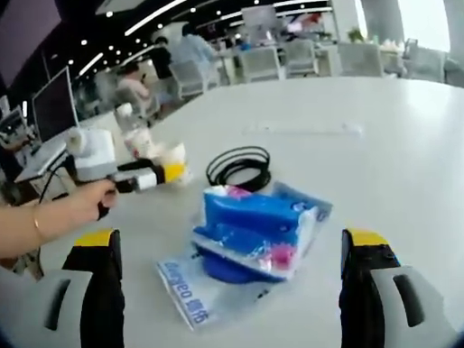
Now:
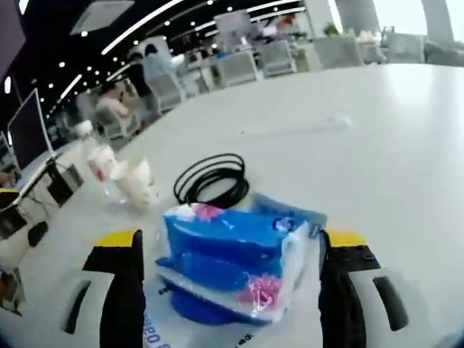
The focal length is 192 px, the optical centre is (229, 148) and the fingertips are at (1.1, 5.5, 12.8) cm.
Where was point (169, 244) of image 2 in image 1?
[205, 215]
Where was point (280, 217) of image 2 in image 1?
[296, 202]
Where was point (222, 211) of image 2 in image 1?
[249, 193]
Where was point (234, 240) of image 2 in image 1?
[260, 212]
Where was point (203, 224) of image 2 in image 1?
[235, 201]
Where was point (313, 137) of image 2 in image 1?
[329, 140]
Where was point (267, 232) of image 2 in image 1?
[287, 210]
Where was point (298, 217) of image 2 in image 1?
[310, 204]
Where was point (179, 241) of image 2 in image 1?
[214, 213]
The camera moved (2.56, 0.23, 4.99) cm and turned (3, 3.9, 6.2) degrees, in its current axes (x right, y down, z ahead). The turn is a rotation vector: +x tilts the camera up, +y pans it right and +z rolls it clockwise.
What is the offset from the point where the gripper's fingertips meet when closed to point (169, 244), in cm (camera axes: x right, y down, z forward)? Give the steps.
Same point in image 1: (205, 215)
Lens distortion: too large to triangulate
Depth by eye ≈ 17.1 cm
Right of the camera ≈ -6.1 cm
Down from the camera ≈ 9.8 cm
From the fingertips = (right, down, depth) - fingertips = (-6.1, 9.8, 17.1) - (1.1, 5.5, 12.8) = (-7.2, 4.3, 4.3) cm
Would the fingertips close on that exact spot? no
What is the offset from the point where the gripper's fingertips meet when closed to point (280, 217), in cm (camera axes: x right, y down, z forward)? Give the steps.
Same point in image 1: (296, 202)
Lens distortion: too large to triangulate
Depth by eye ≈ 16.9 cm
Right of the camera ≈ 4.8 cm
Down from the camera ≈ 6.5 cm
From the fingertips = (right, down, depth) - fingertips = (4.8, 6.5, 16.9) - (1.1, 5.5, 12.8) = (3.7, 1.0, 4.1) cm
Would the fingertips close on that exact spot? no
